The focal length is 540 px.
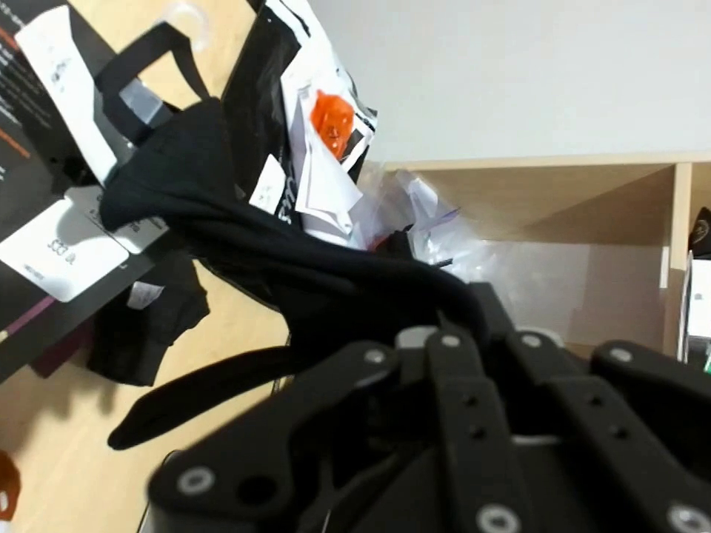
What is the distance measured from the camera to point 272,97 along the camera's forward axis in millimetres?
655

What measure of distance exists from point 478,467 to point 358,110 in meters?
0.773

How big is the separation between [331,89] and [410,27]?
2.056 ft

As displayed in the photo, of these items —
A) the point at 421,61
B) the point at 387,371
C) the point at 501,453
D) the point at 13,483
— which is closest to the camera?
the point at 501,453

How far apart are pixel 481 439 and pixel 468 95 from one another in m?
1.128

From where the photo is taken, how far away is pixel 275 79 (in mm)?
658

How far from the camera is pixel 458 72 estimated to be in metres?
1.156

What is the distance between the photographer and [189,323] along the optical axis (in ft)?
1.796

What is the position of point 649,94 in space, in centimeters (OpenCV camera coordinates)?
(52.1, -30.6, 95.5)

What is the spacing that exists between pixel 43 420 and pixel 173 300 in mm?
149

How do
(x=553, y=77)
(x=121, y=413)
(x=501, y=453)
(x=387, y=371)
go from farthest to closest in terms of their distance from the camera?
(x=553, y=77)
(x=121, y=413)
(x=387, y=371)
(x=501, y=453)

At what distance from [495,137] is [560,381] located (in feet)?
3.377

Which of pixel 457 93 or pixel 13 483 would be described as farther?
pixel 457 93

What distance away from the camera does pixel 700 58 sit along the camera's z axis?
935mm

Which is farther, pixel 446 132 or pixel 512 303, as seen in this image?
pixel 446 132

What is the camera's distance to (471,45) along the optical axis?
3.821 ft

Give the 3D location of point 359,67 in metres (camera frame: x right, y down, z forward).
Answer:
(0.010, -0.468, 1.278)

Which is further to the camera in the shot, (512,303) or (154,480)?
(512,303)

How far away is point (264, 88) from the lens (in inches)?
25.42

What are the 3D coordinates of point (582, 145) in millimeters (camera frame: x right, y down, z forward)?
(413, -221, 981)

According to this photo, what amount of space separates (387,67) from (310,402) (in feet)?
4.062

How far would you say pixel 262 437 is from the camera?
0.095m

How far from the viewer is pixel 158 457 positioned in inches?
23.35
